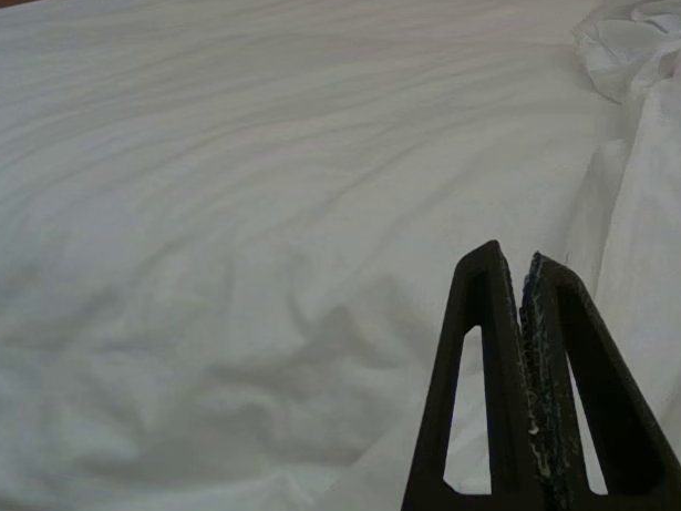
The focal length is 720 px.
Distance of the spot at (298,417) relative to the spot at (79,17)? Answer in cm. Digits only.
74.9
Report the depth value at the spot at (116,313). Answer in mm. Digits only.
469
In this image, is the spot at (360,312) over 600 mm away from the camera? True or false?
False
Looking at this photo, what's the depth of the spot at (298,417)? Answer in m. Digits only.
0.434
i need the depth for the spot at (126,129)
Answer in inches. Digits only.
23.7
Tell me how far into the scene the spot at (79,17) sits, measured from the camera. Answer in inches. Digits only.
39.1
